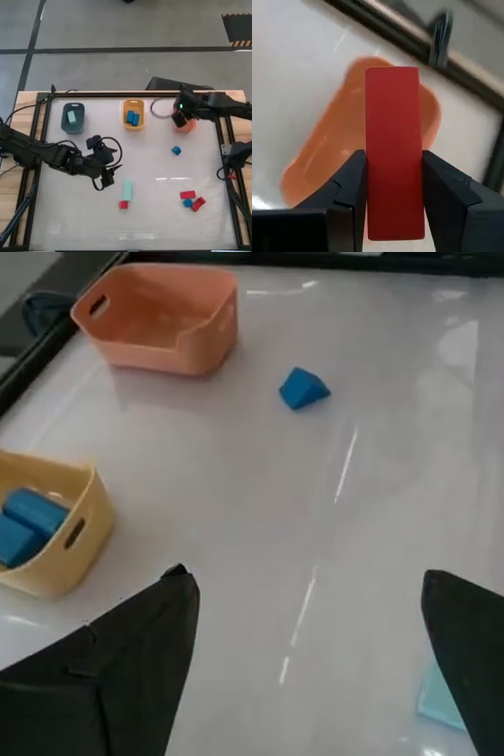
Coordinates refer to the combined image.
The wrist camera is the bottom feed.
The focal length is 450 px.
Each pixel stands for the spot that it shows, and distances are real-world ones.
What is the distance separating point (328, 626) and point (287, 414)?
0.643 feet

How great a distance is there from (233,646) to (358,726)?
90mm

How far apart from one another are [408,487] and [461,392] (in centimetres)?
11.4

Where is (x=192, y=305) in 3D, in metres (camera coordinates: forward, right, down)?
(0.489, -0.063, -0.212)

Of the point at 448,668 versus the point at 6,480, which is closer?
the point at 448,668

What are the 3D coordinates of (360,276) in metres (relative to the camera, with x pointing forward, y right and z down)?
(0.507, 0.123, -0.257)

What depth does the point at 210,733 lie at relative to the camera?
266 mm

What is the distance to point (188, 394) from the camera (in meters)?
0.444

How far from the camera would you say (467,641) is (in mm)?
85

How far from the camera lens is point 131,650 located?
0.069 metres

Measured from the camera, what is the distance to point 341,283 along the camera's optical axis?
1.658ft

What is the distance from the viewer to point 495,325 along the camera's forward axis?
42.5cm

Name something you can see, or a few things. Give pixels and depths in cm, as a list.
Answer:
- yellow tray [79,532]: 32.3 cm

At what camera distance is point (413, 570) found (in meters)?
0.301

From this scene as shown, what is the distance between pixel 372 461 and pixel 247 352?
19.1cm

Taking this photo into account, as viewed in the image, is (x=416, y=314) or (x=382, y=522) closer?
(x=382, y=522)

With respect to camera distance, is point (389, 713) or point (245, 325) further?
point (245, 325)

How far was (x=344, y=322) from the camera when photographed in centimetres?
46.5
